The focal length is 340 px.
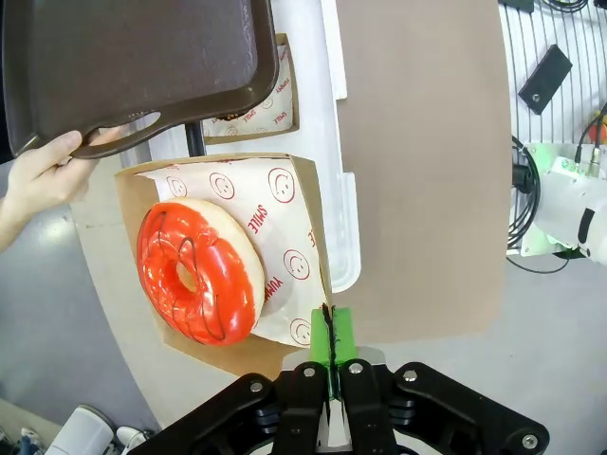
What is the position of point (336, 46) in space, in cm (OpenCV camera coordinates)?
(4.3, -23.6, 39.4)

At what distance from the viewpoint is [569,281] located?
128.1cm

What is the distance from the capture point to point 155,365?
1.872 metres

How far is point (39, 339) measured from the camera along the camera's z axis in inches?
78.74

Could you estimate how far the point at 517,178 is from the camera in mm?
557

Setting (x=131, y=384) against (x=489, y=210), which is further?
(x=131, y=384)

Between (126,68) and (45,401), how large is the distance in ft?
11.760

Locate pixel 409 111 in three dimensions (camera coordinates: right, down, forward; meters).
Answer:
(0.148, -0.166, 0.439)

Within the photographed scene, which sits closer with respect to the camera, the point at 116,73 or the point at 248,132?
the point at 116,73

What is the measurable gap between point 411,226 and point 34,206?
481 mm

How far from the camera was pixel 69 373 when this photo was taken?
2.075 m

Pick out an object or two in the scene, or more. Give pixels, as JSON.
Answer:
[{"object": "cardboard tray", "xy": [285, 190]}, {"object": "red-glazed donut", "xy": [199, 269]}]

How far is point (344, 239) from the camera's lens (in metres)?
0.497

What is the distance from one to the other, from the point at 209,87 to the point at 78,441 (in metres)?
3.024

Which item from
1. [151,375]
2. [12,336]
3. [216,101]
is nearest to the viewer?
[216,101]

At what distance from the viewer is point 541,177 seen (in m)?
0.558

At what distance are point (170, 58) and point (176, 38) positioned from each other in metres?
0.019

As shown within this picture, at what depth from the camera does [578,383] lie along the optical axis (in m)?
1.549
